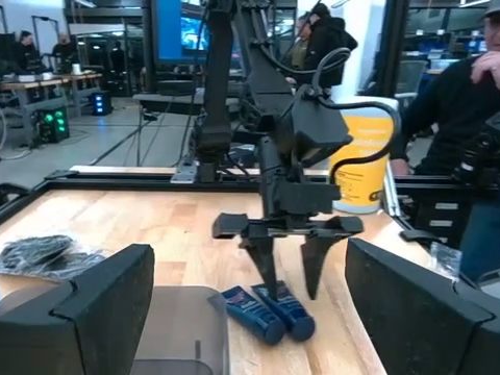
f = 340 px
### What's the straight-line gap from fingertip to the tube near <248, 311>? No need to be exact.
28 centimeters

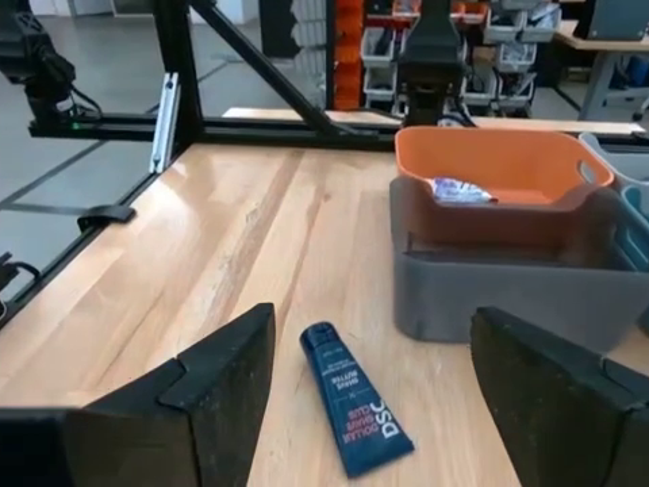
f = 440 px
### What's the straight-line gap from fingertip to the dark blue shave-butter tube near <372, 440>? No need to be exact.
19 centimeters

